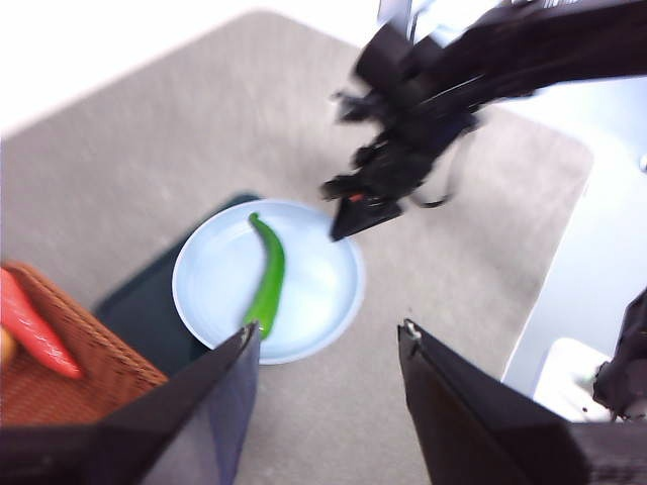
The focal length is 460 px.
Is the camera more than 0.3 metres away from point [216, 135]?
yes
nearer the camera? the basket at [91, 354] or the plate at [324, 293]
the basket
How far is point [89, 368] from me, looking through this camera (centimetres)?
46.4 centimetres
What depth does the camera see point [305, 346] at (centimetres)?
52.3 centimetres
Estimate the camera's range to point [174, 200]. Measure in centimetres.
64.7 centimetres
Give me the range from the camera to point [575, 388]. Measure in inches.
20.7 inches
